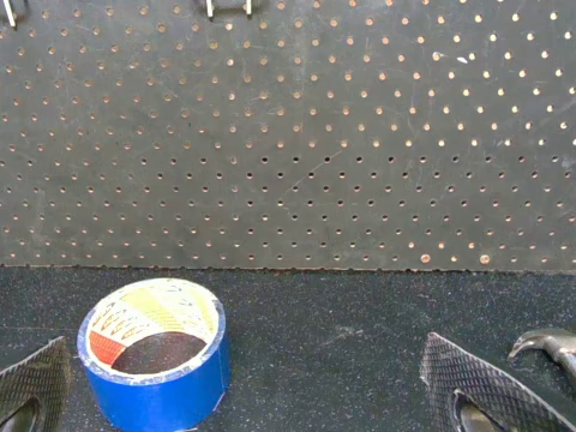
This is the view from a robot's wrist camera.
In the direction the gripper is pointing, how far off is the hammer @ (x=573, y=359)?
[A] 11.2 cm
[B] 49.9 cm
[C] 23.7 cm
A
In the direction the gripper is pointing, how far off is the blue tape roll @ (x=155, y=353)?
[A] 4.9 cm
[B] 8.1 cm
[C] 3.0 cm
[D] 13.3 cm
D
Operator check: the blue tape roll @ (x=155, y=353) left or right of TCP?
[A] right
[B] left
B
Say the move that gets the fingers lined up with the hammer @ (x=573, y=359).
[A] 21.1 cm to the left and 12.7 cm up
[B] 21.1 cm to the right and 12.7 cm down
[C] 21.1 cm to the right and 12.7 cm up
[D] 21.1 cm to the left and 12.7 cm down
B
Is the blue tape roll @ (x=155, y=353) higher or lower than the gripper's aim point in the wrist camera, and by what distance?
[A] 15.0 cm down
[B] 15.0 cm up
A
